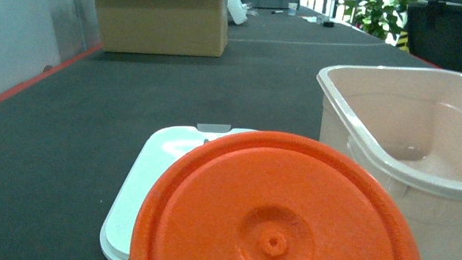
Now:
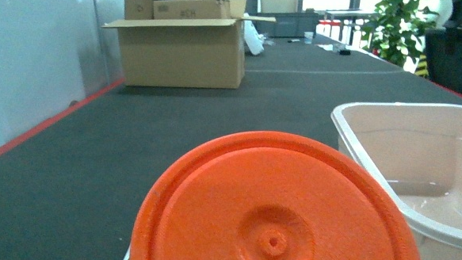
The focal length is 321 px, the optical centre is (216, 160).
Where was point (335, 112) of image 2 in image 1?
[321, 74]
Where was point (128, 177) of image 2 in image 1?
[108, 141]
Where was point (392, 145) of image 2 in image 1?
[375, 109]
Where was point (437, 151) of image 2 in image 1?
[418, 116]
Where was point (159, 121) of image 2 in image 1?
[139, 87]
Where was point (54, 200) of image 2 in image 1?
[29, 163]
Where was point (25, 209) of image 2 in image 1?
out of view
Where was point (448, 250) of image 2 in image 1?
[432, 198]
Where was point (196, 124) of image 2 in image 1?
[178, 91]
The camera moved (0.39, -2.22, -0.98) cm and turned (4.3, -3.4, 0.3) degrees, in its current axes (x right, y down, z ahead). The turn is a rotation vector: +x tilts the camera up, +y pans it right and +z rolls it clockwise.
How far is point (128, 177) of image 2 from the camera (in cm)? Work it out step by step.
Match in image 1: (108, 141)
Lens distortion: small
With the camera's turn undone = (108, 141) rotated by (-4.3, 3.4, -0.3) degrees = (129, 166)
Disparity in y = 166 - 177 = -11 px
Pixels from centre = 166 - 160 = 6 px
Depth = (focal length × move down - pixels from centre × move ahead) / disparity = (321 × (-2.22) - 6 × (-0.98)) / (-11) = (-712.62 - (-5.88)) / (-11) = -706.74 / (-11) = 64.2 cm
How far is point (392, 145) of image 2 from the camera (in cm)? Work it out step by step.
Match in image 1: (375, 109)
Lens distortion: small
With the camera's turn undone = (375, 109) rotated by (-4.3, 3.4, -0.3) degrees = (398, 131)
Disparity in y = 131 - 145 = -14 px
Pixels from centre = 131 - 160 = -29 px
Depth = (focal length × move down - pixels from centre × move ahead) / disparity = (321 × (-2.22) - (-29) × (-0.98)) / (-14) = (-712.62 - 28.42) / (-14) = -741.04 / (-14) = 52.9 cm
